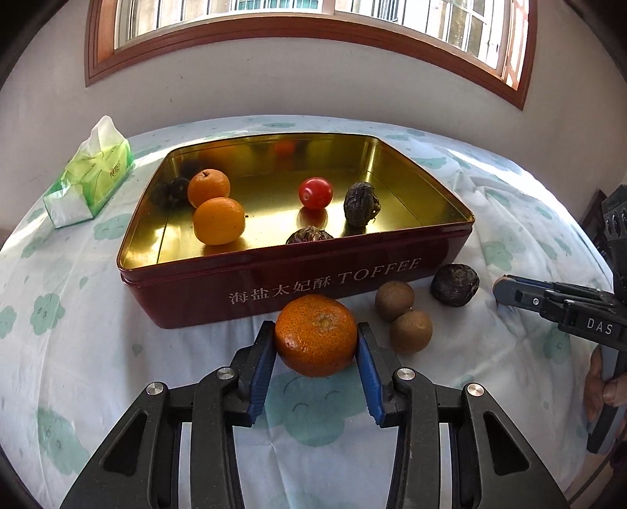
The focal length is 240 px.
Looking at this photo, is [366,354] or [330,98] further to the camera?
[330,98]

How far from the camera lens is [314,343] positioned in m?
0.100

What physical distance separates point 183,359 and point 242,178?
20.0cm

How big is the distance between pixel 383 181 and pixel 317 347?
0.744 feet

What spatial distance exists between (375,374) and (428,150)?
44.3cm

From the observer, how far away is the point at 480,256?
191 millimetres

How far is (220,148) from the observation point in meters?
0.215

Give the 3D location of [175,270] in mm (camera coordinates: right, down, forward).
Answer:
(-64, 2, 97)

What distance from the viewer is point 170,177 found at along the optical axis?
0.198 m

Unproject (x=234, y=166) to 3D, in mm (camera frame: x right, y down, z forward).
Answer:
(-87, -107, 236)

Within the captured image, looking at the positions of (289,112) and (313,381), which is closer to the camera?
(313,381)

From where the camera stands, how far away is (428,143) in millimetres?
424

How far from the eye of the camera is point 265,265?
0.111 m

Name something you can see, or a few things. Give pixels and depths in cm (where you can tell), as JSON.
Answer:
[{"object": "dark wrinkled fruit", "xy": [455, 289], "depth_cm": 14.2}, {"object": "red tomato", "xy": [316, 193], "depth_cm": 19.9}, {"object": "red toffee tin", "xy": [297, 282], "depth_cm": 12.7}, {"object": "green tissue pack", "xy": [94, 176]}, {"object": "tangerine", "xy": [316, 344], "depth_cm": 10.0}]

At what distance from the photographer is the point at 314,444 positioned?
92 millimetres

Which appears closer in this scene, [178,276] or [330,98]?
[178,276]

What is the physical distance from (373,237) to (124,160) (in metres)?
0.348

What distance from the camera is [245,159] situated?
0.235 m
